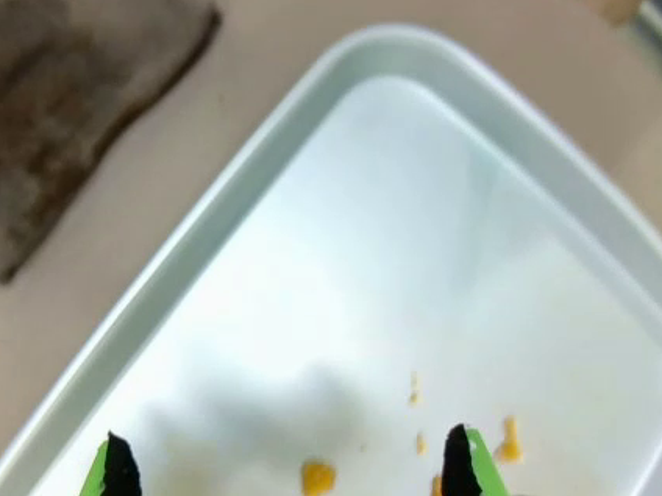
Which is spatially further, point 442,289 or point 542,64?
point 542,64

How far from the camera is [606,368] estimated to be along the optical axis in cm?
27.7

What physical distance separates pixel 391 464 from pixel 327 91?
6.66 inches

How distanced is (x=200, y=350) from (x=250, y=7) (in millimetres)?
168

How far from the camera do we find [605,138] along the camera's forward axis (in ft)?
0.99

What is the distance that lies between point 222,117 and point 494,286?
150mm

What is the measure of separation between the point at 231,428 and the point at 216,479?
0.94 inches

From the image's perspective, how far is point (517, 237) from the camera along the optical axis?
0.28 metres

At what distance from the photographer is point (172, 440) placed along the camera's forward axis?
0.732ft

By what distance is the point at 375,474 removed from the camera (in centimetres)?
24.2

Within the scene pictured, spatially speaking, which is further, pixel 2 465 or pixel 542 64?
pixel 542 64

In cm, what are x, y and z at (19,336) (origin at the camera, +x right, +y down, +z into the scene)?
(-13.4, 3.7, 21.8)

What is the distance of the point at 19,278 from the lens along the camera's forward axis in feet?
0.73

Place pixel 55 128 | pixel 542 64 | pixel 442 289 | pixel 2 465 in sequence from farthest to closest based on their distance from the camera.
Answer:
pixel 542 64, pixel 442 289, pixel 55 128, pixel 2 465

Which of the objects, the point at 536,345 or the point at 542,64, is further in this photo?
the point at 542,64

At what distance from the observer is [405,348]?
0.25m

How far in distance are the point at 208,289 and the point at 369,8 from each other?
0.17 m

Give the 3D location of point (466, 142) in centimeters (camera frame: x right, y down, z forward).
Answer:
(6.8, -5.2, 27.6)

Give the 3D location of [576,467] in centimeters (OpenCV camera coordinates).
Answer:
(13.2, 11.2, 26.5)

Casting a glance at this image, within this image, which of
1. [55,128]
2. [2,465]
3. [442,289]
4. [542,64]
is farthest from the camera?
[542,64]

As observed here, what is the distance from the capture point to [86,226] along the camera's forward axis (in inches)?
9.14

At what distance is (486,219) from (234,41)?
14.9 centimetres

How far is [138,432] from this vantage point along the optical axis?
220 mm
